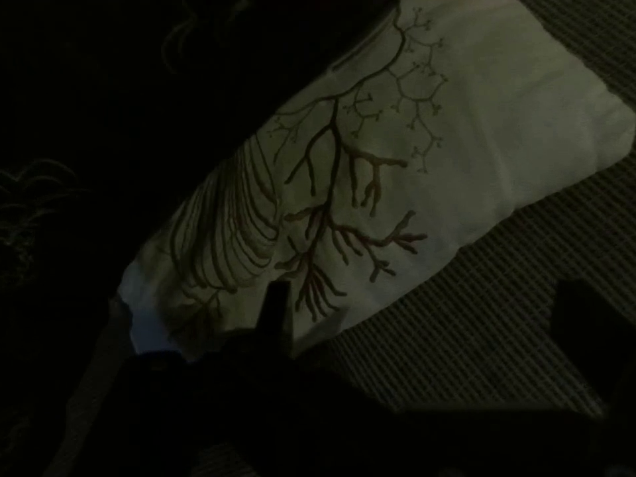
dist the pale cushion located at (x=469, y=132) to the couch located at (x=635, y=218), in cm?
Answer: 11.1 centimetres.
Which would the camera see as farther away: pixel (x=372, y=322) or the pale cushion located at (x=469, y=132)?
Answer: Pixel (x=372, y=322).
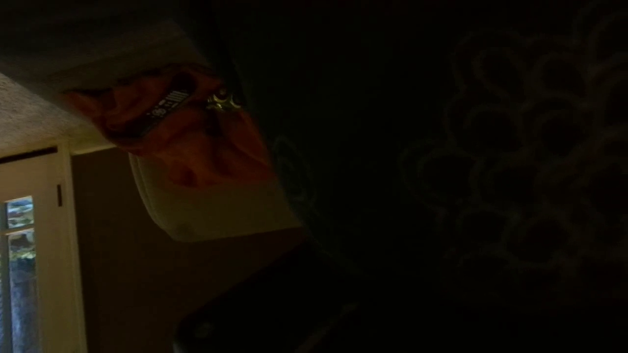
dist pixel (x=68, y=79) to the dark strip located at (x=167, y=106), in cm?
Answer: 16.9 centimetres.
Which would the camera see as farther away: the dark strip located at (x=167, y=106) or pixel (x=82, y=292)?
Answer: Pixel (x=82, y=292).
